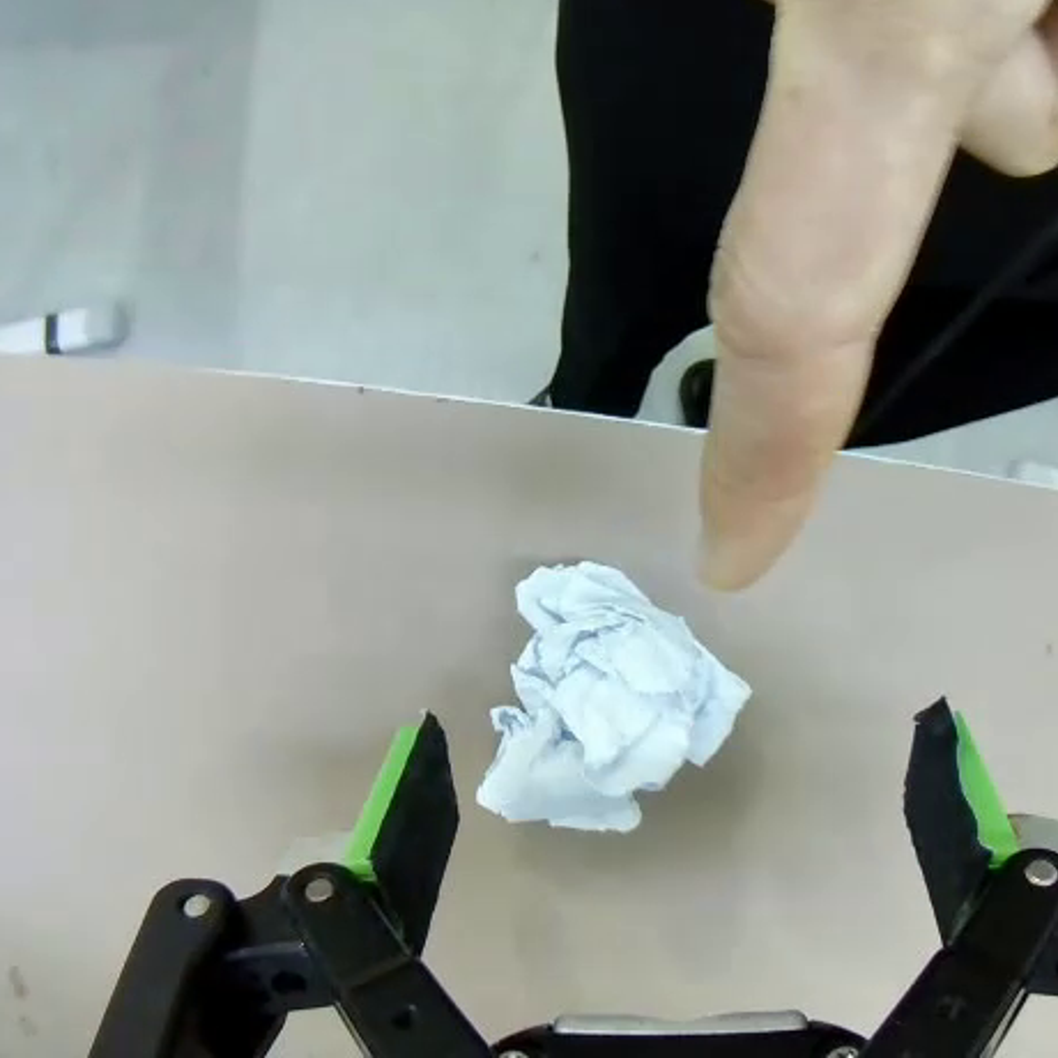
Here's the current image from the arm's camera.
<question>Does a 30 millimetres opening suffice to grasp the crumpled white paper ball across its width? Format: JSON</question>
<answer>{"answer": false}</answer>
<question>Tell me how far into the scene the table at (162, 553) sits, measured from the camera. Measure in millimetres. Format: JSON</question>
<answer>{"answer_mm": 176}</answer>
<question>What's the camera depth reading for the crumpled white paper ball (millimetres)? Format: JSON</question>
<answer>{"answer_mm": 157}</answer>
